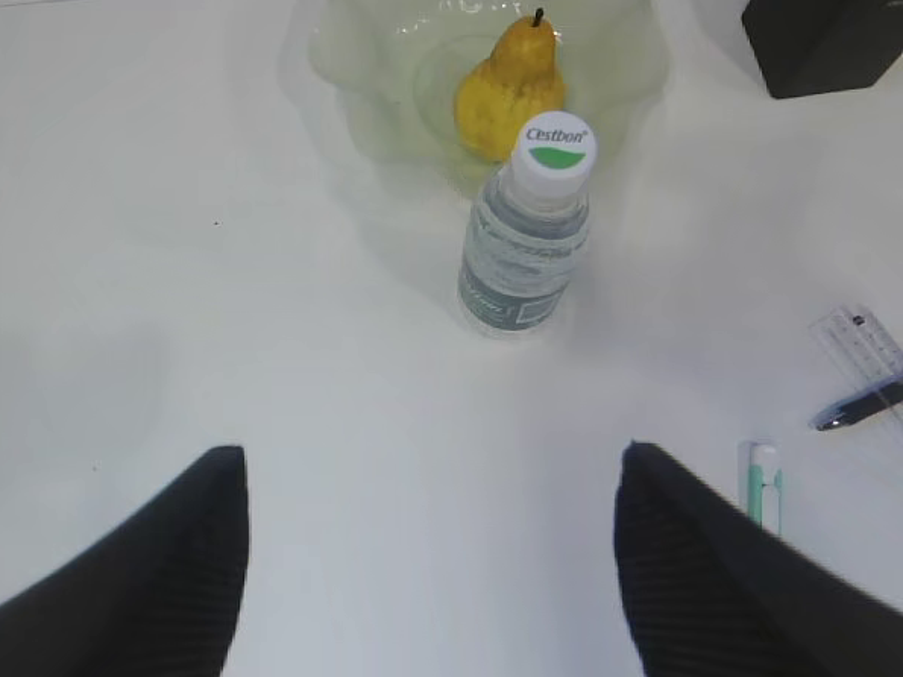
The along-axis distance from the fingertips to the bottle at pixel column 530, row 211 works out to 20.4 centimetres.
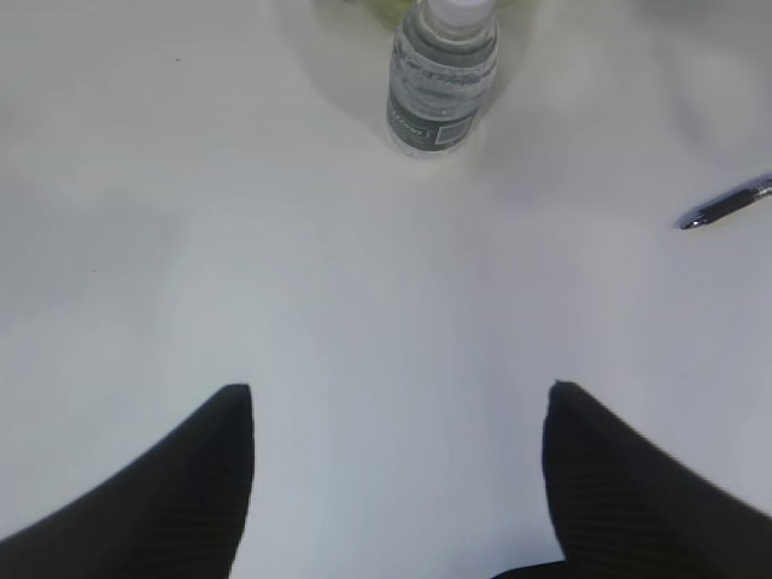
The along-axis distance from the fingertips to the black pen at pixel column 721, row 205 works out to 31.3 centimetres.
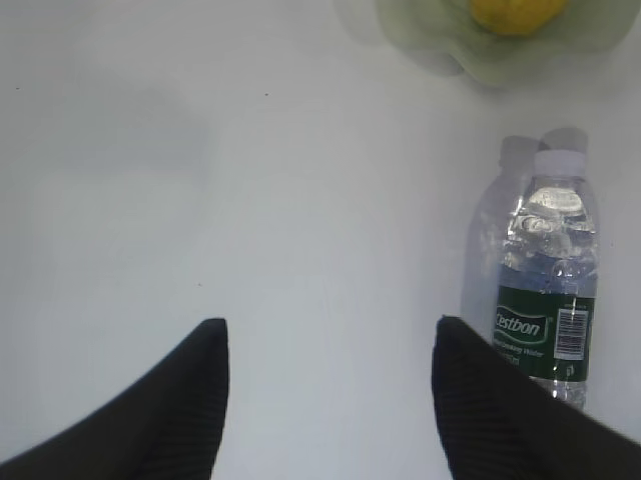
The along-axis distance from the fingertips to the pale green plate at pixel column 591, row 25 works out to 29.2 centimetres.
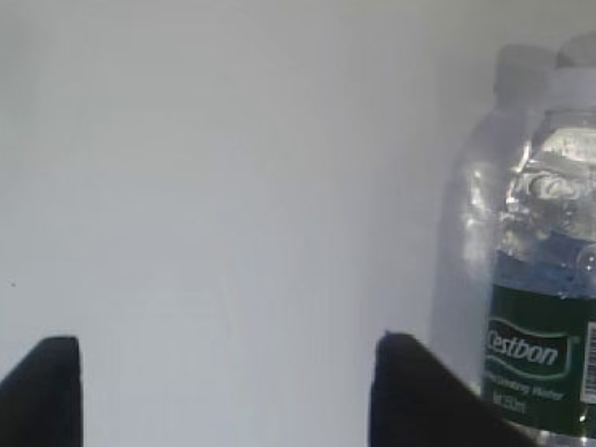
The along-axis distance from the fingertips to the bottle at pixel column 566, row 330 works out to 17.1 centimetres.
